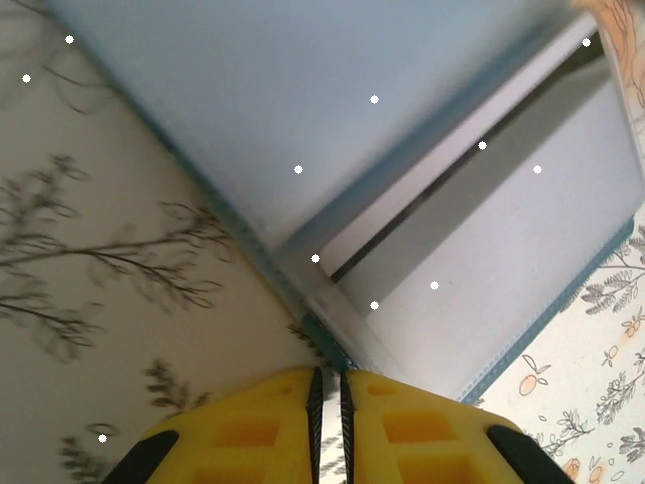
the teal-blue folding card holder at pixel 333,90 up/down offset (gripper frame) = up by 65 mm
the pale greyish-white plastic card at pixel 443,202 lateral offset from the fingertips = right by 25 mm
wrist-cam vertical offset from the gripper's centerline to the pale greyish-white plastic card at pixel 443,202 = up by 41 mm
